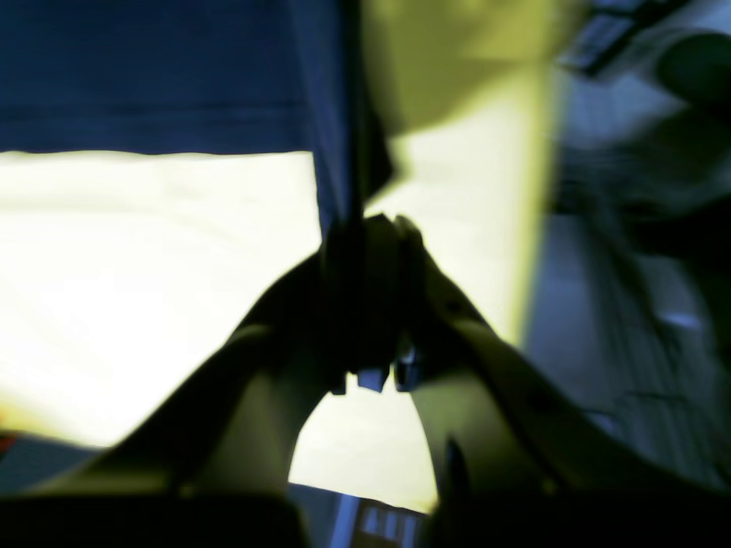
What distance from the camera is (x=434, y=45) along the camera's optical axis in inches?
5.22

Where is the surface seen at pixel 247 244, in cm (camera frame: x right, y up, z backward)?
(-6.3, 1.6, -22.1)

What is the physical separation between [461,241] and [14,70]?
19.1 cm

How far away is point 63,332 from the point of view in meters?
0.347

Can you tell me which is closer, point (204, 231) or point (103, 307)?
point (204, 231)

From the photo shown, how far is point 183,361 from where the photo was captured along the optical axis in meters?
0.350

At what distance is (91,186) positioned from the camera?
20.6cm

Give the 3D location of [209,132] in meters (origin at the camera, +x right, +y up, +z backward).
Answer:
(-0.061, 0.055, -0.161)

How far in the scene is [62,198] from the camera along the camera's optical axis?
0.217 metres

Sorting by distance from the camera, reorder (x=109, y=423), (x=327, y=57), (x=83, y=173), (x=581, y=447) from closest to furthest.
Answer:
(x=581, y=447), (x=327, y=57), (x=83, y=173), (x=109, y=423)

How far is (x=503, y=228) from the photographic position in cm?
18.2

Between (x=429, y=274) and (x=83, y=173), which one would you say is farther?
(x=83, y=173)

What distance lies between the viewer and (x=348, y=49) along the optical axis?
125mm

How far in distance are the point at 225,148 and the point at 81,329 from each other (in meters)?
0.266

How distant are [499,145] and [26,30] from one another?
173 mm

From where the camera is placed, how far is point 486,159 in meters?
0.159

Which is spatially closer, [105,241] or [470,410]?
[470,410]

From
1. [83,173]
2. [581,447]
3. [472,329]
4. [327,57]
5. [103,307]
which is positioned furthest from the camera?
[103,307]

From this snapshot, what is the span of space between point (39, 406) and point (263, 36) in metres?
0.632

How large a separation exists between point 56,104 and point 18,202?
96mm

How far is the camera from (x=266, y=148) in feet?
0.530

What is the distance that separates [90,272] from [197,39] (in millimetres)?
196

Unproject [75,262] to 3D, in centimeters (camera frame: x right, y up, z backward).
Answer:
(-18.5, 0.7, -26.3)
